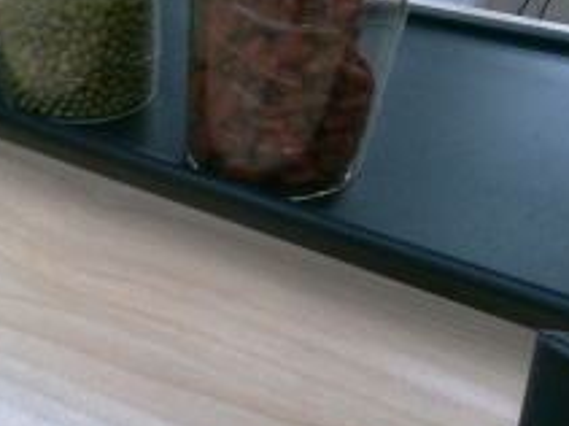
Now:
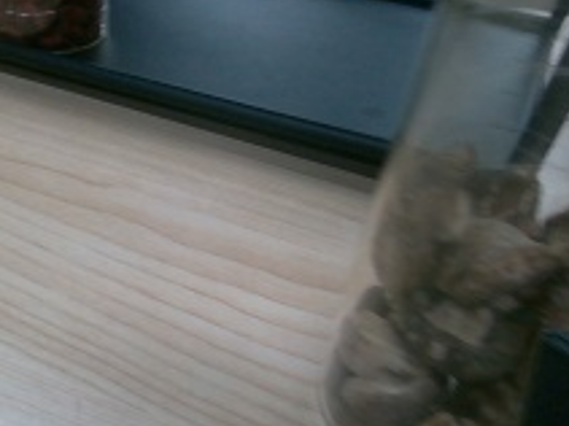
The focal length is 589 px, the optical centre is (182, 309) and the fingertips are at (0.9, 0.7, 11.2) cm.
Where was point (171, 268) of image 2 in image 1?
out of view
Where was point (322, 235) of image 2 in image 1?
out of view
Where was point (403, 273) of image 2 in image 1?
out of view
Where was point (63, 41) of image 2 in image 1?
[314, 180]
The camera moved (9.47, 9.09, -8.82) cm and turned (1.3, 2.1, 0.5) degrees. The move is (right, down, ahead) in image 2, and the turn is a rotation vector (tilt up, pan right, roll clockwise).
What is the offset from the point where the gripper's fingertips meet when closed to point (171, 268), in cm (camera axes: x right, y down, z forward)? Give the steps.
Match in image 1: out of view, so can't triangulate
Estimated depth ≈ 19.1 cm
Right of the camera = (x - centre x) · depth / focal length = (171 - 182) · 19.1 / 589 = -0.4 cm
Down from the camera = (y - centre y) · depth / focal length = (268 - 309) · 19.1 / 589 = -1.3 cm
From the fingertips = (right, down, depth) - fingertips = (-0.4, -1.3, 19.1) - (0.9, 0.7, 11.2) = (-1.3, -2.0, 7.9) cm
If I closed now, would that point be between the fingertips? no
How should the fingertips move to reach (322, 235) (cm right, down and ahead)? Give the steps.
Match in image 1: out of view, so can't triangulate
Estimated depth ≈ 20.6 cm
Right of the camera = (x - centre x) · depth / focal length = (322 - 182) · 20.6 / 589 = 4.9 cm
Down from the camera = (y - centre y) · depth / focal length = (235 - 309) · 20.6 / 589 = -2.6 cm
From the fingertips = (right, down, depth) - fingertips = (4.9, -2.6, 20.6) - (0.9, 0.7, 11.2) = (4.0, -3.3, 9.4) cm
If I closed now, would that point be between the fingertips? no
